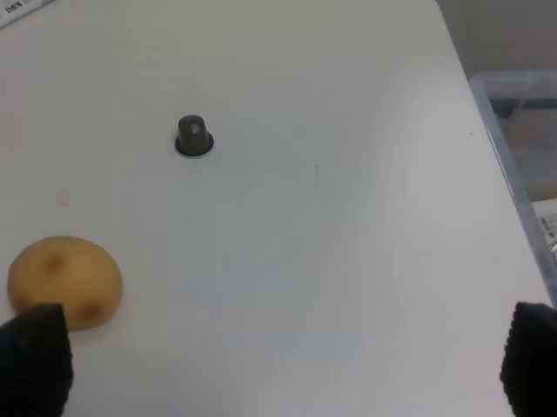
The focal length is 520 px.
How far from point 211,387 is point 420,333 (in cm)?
15.5

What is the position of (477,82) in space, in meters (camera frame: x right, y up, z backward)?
(0.211, 0.136, -0.555)

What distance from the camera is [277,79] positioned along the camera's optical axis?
1.793 feet

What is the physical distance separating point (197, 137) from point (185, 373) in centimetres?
20.5

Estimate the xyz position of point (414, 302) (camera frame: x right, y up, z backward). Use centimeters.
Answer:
(10.5, -6.9, -40.0)

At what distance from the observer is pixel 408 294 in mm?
404

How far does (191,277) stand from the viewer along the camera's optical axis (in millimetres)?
409

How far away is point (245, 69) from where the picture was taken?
554mm

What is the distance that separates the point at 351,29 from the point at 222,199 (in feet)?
0.905

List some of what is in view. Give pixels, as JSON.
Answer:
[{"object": "clear bin", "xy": [522, 130]}]

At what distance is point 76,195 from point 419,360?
308 millimetres

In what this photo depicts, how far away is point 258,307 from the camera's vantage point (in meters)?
0.395

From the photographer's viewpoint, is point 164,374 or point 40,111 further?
point 40,111

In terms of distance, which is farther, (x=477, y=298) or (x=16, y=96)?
(x=16, y=96)

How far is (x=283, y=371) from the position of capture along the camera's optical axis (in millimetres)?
368

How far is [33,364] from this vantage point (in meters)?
0.102

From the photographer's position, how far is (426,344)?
1.250ft

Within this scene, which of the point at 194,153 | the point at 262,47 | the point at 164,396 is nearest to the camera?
the point at 164,396
